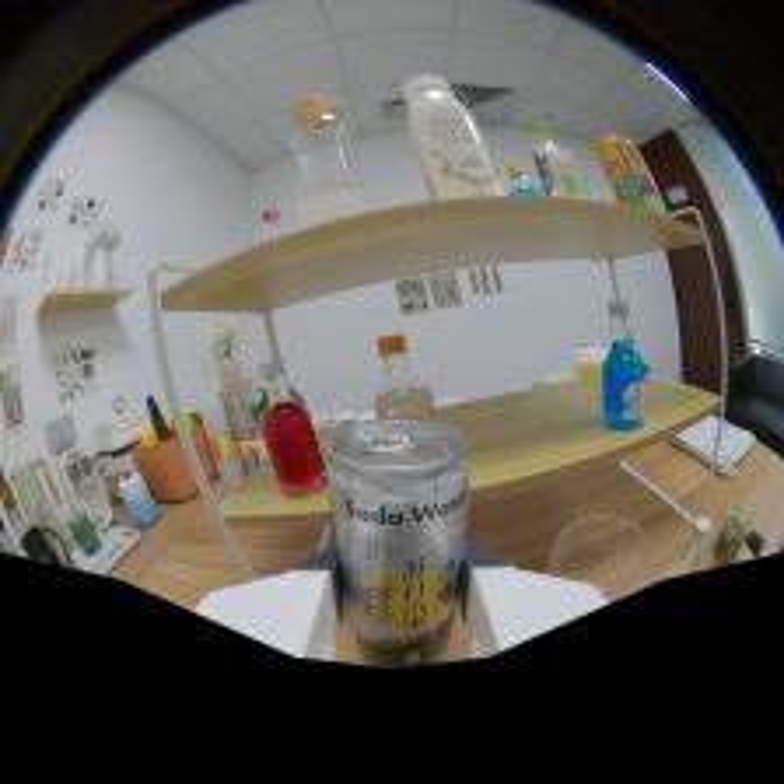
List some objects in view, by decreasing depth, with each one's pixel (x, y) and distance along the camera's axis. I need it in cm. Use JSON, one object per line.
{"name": "orange box", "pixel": [166, 470], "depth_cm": 52.2}
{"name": "wooden shelf", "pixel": [519, 442], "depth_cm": 22.2}
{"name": "red liquid bottle", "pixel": [288, 432], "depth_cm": 19.8}
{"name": "wooden shelf", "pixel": [383, 246], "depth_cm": 18.9}
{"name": "clear bottle with orange cap", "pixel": [400, 397], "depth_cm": 18.8}
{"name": "blue liquid bottle", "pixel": [624, 372], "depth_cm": 17.6}
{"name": "glass bottle with cork lid", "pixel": [320, 141], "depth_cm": 15.1}
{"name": "clear glass bowl", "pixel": [610, 554], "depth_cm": 13.3}

